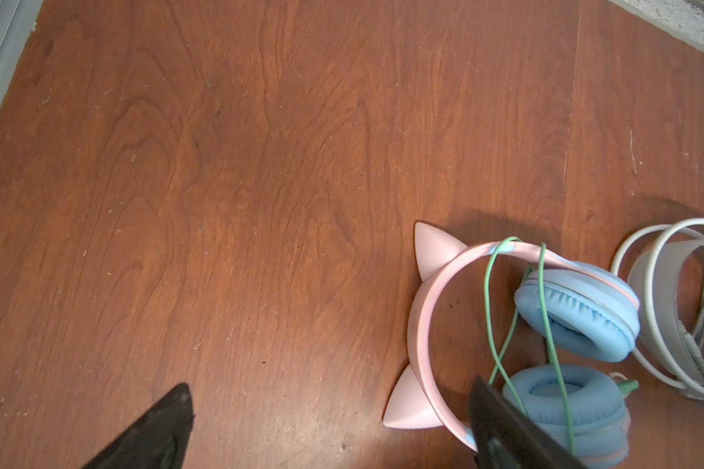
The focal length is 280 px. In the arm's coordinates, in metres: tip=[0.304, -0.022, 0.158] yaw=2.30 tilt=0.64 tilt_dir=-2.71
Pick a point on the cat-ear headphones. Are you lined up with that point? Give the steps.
Cat-ear headphones: pixel (582, 310)
Spot straight below the gripper: (292, 324)
Offset right in the picture ~ 0.215 m
Offset up in the picture ~ 0.011 m
Picture right, in the arm's axes = (cos(yaw), sin(yaw)) = (cos(2.30), sin(2.30)) = (-0.666, 0.746)
Picture up, in the arm's axes = (-sin(yaw), cos(yaw)) = (-0.746, -0.666)
Move = offset right * picture right + offset up * picture up = 0.215 * (-0.666, 0.746) + 0.011 * (-0.746, -0.666) = (-0.151, 0.153) m
New position = tip + move = (0.304, -0.022) + (-0.151, 0.153) = (0.153, 0.131) m
Distance to move = sqrt((-0.151)**2 + 0.153**2) = 0.215 m
Lined up (within 0.02 m)? 0.215 >= 0.02, so no
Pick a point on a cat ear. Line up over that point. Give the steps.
Cat ear: pixel (437, 248)
Spot straight below the gripper: (292, 324)
Offset right in the picture ~ 0.128 m
Offset up in the picture ~ 0.060 m
Picture right, in the arm's axes = (cos(yaw), sin(yaw)) = (cos(2.30), sin(2.30)) = (-0.666, 0.746)
Picture up, in the arm's axes = (-sin(yaw), cos(yaw)) = (-0.746, -0.666)
Move = offset right * picture right + offset up * picture up = 0.128 * (-0.666, 0.746) + 0.060 * (-0.746, -0.666) = (-0.130, 0.056) m
New position = tip + move = (0.304, -0.022) + (-0.130, 0.056) = (0.174, 0.034) m
Distance to move = sqrt((-0.130)**2 + 0.056**2) = 0.142 m
Lined up before moving (within 0.02 m)? 0.142 >= 0.02, so no
